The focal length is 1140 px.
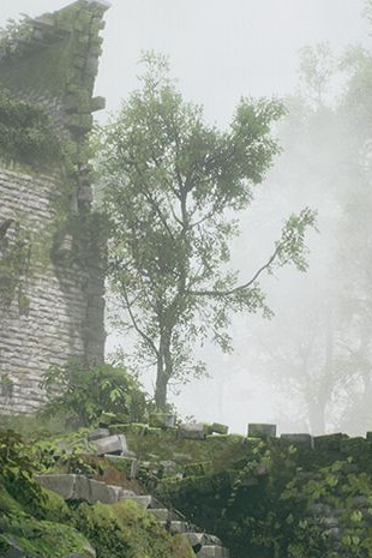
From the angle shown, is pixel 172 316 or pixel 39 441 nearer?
pixel 39 441

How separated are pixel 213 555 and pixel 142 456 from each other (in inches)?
98.7

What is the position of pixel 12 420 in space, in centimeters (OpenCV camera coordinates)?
(-284, 232, 1856)

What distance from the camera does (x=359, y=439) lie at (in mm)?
14046

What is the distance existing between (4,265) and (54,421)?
2743mm

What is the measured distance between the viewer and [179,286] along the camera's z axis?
2089 centimetres

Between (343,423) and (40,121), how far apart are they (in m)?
28.7

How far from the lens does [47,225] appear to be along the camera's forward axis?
2009 cm

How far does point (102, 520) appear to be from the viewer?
10129 mm

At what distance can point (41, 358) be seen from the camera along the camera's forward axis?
1936 cm

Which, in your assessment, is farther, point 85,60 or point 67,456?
point 85,60

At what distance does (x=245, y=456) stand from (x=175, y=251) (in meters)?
7.03

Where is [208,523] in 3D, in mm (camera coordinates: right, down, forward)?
(279, 3065, 14158)

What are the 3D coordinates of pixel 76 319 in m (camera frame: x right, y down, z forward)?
(-1.94, 0.72, 20.16)

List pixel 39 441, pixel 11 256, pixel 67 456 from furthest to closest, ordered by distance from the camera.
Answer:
pixel 11 256 → pixel 39 441 → pixel 67 456

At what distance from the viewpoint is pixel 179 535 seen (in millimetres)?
11720

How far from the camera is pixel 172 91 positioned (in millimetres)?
20723

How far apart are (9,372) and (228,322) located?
4577 mm

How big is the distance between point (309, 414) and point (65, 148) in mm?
30852

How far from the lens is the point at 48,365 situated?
765 inches

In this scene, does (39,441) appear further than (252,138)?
No

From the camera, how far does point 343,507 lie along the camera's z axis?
1385cm

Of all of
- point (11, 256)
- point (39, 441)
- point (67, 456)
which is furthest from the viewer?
point (11, 256)
